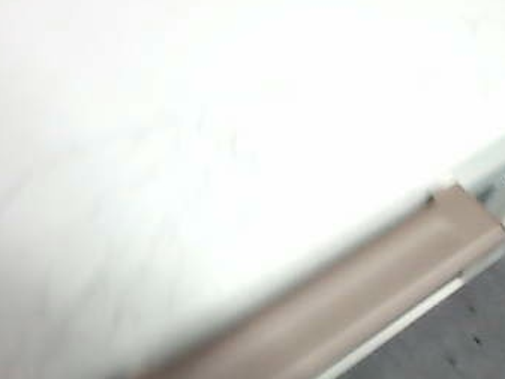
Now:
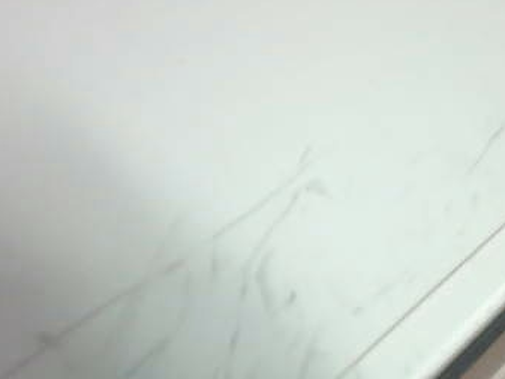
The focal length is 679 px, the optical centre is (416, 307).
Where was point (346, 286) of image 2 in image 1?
[291, 160]
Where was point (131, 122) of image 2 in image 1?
[148, 22]
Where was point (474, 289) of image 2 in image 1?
[385, 180]
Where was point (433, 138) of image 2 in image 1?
[373, 75]
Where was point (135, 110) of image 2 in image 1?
[152, 15]
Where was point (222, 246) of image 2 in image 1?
[204, 117]
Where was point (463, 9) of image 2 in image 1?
out of view
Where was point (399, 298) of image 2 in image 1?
[329, 175]
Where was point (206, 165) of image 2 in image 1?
[199, 61]
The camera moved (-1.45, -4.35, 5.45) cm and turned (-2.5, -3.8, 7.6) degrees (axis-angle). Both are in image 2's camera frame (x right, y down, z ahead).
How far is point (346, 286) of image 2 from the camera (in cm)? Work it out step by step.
Same point in image 1: (291, 160)
Lens distortion: small
With the camera's turn undone = (291, 160) rotated by (2.5, 3.8, -7.6) degrees = (316, 145)
Shift in y = 145 - 286 = -141 px
Pixels from centre = 145 - 307 = -162 px
Depth = (focal length · move down - pixels from centre · move ahead) / shift = (679 · (-4.35) - (-162) · 5.45) / (-141) = (-2953.65 - (-882.9)) / (-141) = -2070.75 / (-141) = 14.7 cm
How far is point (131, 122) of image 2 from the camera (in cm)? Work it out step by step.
Same point in image 1: (148, 22)
Lens distortion: small
With the camera's turn undone = (148, 22) rotated by (2.5, 3.8, -7.6) degrees = (158, 29)
Shift in y = 29 - 122 = -93 px
Pixels from centre = 29 - 307 = -278 px
Depth = (focal length · move down - pixels from centre · move ahead) / shift = (679 · (-4.35) - (-278) · 5.45) / (-93) = (-2953.65 - (-1515.1)) / (-93) = -1438.55 / (-93) = 15.5 cm
